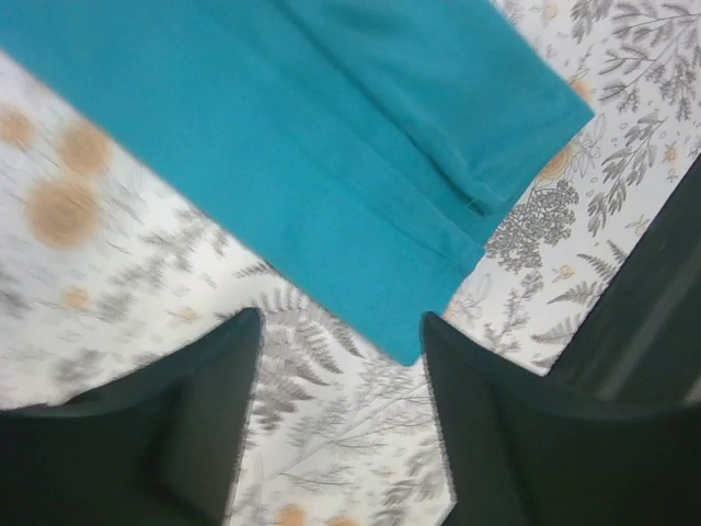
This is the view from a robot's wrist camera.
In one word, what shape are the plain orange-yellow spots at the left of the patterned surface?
Round
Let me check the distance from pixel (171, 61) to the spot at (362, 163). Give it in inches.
about 5.1 in
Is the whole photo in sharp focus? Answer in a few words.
No, parts are blurry.
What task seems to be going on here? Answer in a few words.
Handling or folding cloth
